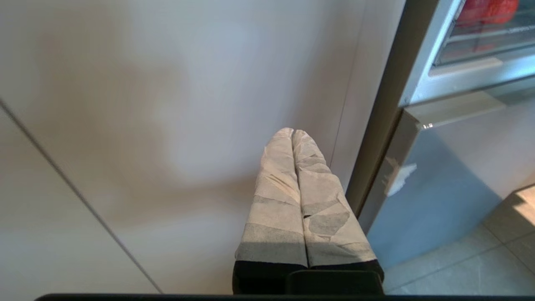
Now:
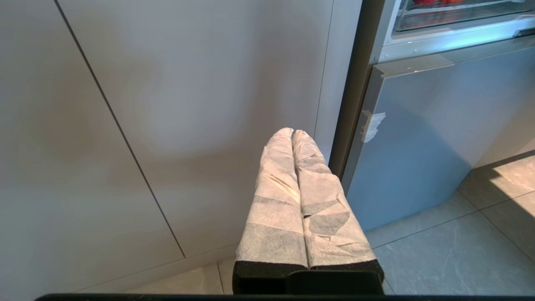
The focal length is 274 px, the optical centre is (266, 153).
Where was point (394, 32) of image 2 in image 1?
[432, 67]
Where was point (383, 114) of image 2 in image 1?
[413, 166]
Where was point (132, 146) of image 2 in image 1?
[98, 216]
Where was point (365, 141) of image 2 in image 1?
[389, 194]
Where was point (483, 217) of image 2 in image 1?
[510, 253]
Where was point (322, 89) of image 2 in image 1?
[339, 135]
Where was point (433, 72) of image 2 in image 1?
[479, 116]
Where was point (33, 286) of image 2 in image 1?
out of view
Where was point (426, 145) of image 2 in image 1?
[456, 189]
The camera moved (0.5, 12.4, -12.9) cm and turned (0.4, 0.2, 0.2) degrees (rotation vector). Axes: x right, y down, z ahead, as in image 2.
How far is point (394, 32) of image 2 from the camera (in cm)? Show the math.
In image 1: (432, 67)
Lens distortion: small
Corrected for the turn = (432, 67) rotated by (-0.4, -0.2, -0.2) degrees = (430, 69)
Parallax in y = 69 - 32 = 37 px
Pixels from centre = 69 - 153 = -84 px
Depth = (focal length · move down - pixels from centre · move ahead) / parallax = (274 · 12.4 - (-84) · (-12.9)) / 37 = (3397.6 - 1083.6) / 37 = 2314 / 37 = 62.5 cm
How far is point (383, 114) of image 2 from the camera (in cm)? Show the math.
In image 1: (413, 166)
Lens distortion: small
Corrected for the turn = (413, 166) rotated by (-0.4, -0.2, -0.2) degrees = (412, 167)
Parallax in y = 167 - 114 = 53 px
Pixels from centre = 167 - 153 = 14 px
Depth = (focal length · move down - pixels from centre · move ahead) / parallax = (274 · 12.4 - 14 · (-12.9)) / 53 = (3397.6 - (-180.6)) / 53 = 3578.2 / 53 = 67.5 cm
